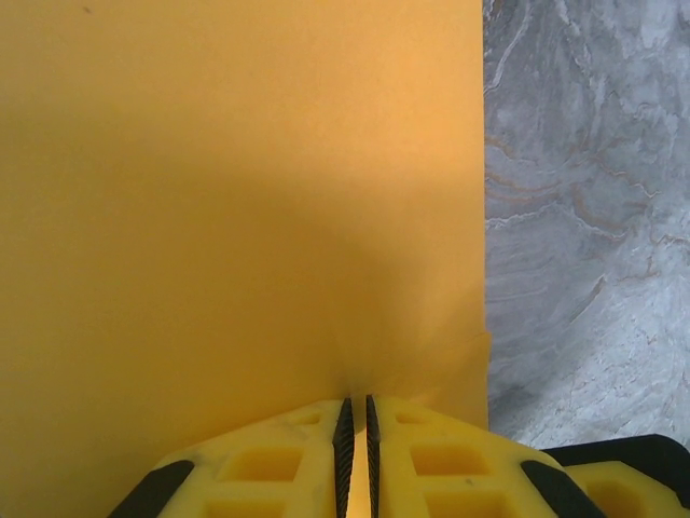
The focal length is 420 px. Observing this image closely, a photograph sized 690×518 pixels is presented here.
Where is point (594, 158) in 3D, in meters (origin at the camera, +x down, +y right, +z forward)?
(-0.031, 0.076, 0.130)

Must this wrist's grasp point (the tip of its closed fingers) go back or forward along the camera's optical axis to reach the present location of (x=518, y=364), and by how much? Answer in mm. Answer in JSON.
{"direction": "forward", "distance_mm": 42}

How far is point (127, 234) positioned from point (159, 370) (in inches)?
0.86

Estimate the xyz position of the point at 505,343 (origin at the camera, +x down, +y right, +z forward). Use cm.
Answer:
(2.5, 4.6, 12.7)

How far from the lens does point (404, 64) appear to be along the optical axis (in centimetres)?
7.7

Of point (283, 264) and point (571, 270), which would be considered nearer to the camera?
point (283, 264)

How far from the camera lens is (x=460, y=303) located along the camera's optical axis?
0.10 meters

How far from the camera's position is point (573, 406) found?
17.2 cm

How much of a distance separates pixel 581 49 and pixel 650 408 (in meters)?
0.23

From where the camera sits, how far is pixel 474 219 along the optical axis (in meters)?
0.10

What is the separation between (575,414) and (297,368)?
148mm

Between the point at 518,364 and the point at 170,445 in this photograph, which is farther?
the point at 518,364

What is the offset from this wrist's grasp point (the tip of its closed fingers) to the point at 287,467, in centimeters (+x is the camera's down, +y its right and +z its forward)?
(-0.1, -1.2, -2.3)

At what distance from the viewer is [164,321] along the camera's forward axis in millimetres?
64

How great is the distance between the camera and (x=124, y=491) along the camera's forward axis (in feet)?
0.22

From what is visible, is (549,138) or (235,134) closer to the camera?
(235,134)

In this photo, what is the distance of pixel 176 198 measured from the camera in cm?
6.0

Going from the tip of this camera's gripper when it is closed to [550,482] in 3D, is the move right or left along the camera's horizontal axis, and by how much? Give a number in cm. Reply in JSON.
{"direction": "right", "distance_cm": 2.6}

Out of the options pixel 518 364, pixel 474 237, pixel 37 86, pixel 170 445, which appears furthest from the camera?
pixel 518 364

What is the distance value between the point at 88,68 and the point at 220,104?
16mm

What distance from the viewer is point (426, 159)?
0.285ft

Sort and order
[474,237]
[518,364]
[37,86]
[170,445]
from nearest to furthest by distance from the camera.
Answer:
[37,86]
[170,445]
[474,237]
[518,364]

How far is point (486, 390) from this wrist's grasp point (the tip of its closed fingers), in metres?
0.05

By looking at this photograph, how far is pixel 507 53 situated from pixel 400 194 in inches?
1.70

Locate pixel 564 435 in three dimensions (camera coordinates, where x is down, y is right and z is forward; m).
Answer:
(0.073, 0.089, 0.174)

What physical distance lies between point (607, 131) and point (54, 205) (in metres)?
0.14

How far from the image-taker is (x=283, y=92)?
0.07m
